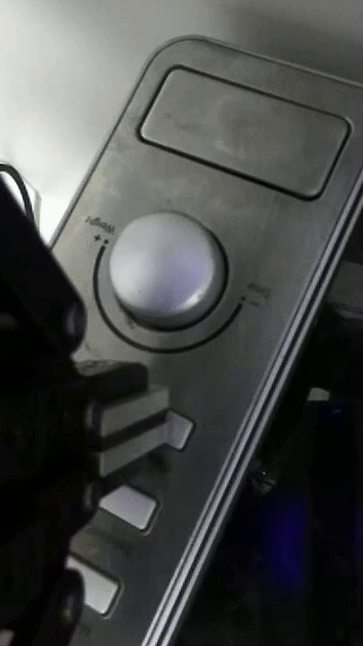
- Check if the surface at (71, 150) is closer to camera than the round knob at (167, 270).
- No.
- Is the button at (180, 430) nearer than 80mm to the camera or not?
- No.
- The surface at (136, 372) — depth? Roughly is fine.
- 165mm.
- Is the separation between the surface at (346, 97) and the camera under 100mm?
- No.
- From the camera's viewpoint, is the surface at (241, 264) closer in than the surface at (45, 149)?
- Yes.
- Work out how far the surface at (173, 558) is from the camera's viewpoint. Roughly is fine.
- 178mm.
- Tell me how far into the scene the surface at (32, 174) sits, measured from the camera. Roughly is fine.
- 616mm.
